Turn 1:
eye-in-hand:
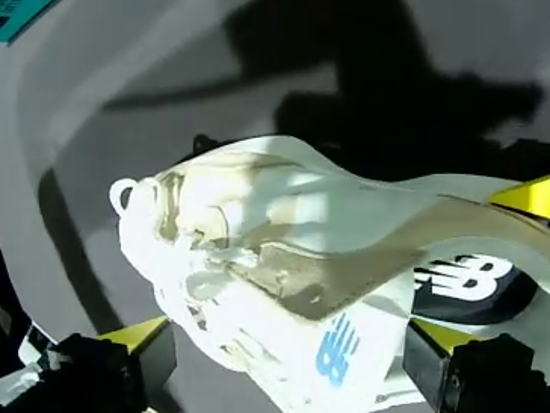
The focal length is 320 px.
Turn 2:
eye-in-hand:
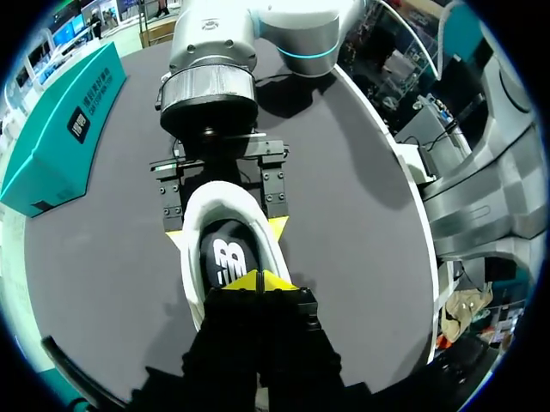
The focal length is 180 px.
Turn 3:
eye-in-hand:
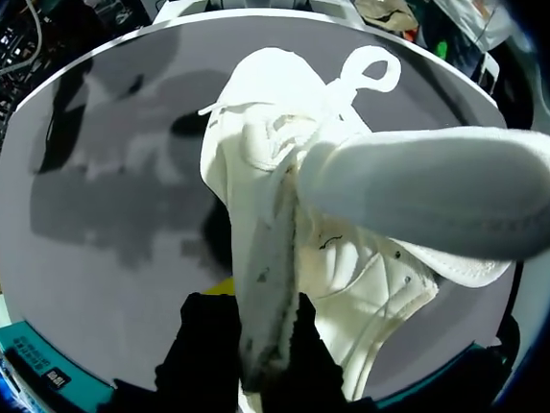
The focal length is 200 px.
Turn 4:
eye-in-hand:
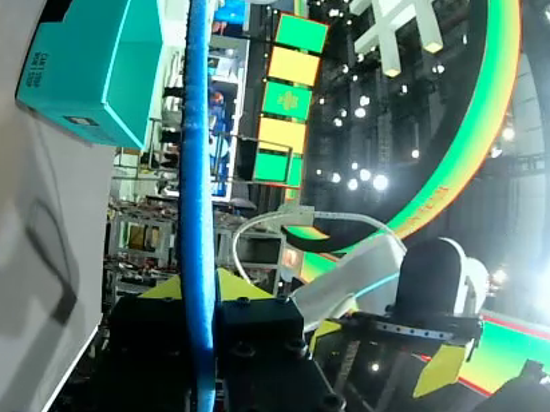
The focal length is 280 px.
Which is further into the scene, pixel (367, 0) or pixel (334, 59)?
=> pixel (334, 59)
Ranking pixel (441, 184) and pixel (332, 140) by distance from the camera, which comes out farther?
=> pixel (332, 140)
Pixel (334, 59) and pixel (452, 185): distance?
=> 4.962 metres
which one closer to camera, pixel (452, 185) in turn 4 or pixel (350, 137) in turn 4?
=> pixel (452, 185) in turn 4
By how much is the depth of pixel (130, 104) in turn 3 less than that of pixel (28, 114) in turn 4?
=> 0.095 metres
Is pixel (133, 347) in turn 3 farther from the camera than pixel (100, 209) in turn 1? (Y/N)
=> N
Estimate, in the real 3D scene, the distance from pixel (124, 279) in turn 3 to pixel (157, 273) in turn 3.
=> 0.051 metres
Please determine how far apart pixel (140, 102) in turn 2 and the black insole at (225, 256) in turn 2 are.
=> 0.362 metres
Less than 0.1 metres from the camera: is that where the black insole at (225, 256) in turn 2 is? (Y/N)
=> N
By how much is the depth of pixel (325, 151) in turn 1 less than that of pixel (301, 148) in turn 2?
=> 0.081 metres
